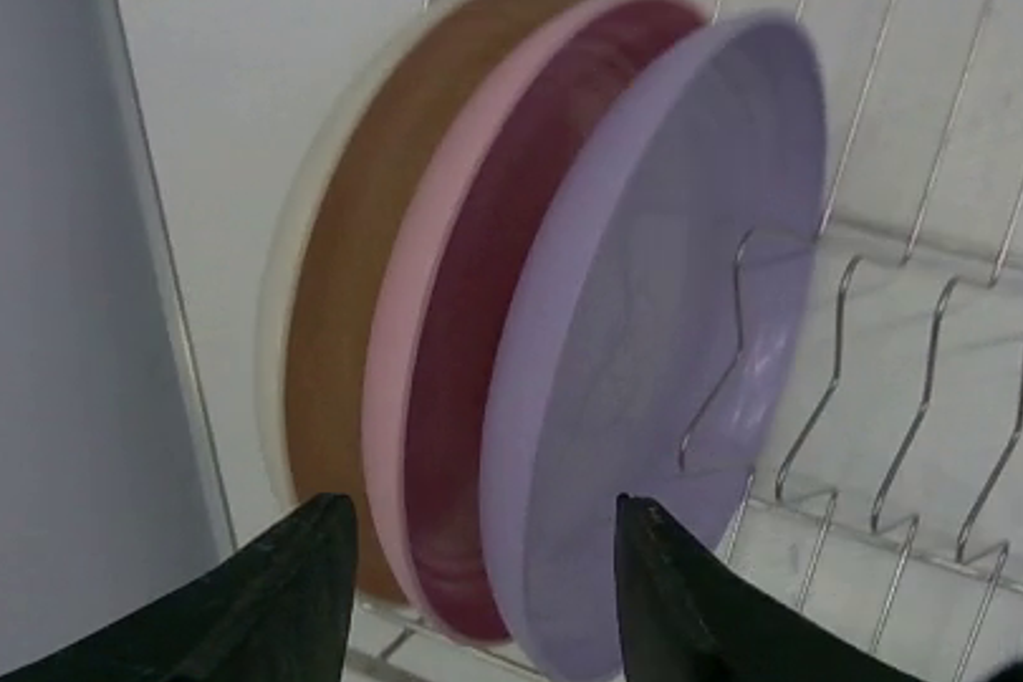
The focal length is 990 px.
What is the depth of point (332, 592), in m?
0.134
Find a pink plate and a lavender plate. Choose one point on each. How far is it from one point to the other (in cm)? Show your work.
Pink plate: at (476, 213), depth ≈ 22.0 cm
Lavender plate: at (700, 165), depth ≈ 25.9 cm
Difference in the image plane ≈ 6.1 cm
Depth difference = 25.9 − 22.0 = 3.9 cm
Total distance = √(difference in the image plane² + depth difference²) = √(6.1² + 3.9²) = 7.2 cm
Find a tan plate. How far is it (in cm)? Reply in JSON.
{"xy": [392, 137], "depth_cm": 22.5}
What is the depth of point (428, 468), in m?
0.230
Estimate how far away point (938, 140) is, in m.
0.353
